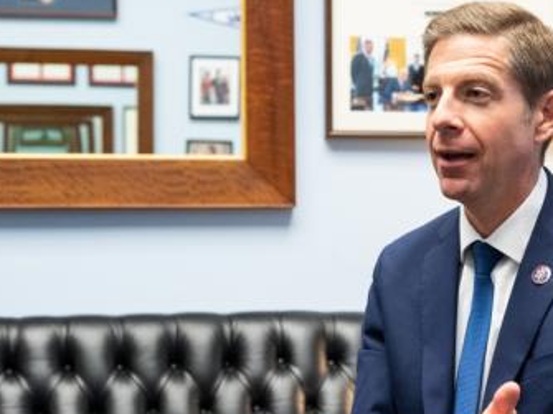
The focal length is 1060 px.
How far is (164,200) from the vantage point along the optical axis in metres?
3.48

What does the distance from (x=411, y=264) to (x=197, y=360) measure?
49.8 inches

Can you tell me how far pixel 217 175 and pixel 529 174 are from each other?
1659 mm

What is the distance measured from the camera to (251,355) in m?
3.25

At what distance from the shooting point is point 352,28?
3688mm

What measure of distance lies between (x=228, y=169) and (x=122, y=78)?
460 millimetres

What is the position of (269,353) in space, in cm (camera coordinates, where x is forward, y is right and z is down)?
(327, -2, 46)

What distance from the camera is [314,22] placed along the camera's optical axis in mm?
3685

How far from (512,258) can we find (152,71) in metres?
1.86

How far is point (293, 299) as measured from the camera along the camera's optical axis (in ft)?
11.9

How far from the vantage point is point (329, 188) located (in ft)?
12.1

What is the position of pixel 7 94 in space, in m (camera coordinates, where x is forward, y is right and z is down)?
(3.42, -0.87, -0.36)

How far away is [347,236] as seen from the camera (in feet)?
12.1

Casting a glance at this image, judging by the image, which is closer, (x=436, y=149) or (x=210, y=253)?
(x=436, y=149)

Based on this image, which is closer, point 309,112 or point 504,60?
point 504,60

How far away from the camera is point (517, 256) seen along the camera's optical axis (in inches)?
78.1

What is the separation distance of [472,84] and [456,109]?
0.18 feet

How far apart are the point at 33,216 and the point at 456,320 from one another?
1.84 metres

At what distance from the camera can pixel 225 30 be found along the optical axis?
3.60 metres

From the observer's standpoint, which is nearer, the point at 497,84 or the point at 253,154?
the point at 497,84

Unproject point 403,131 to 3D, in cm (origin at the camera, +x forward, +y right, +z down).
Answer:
(371, 44, -27)
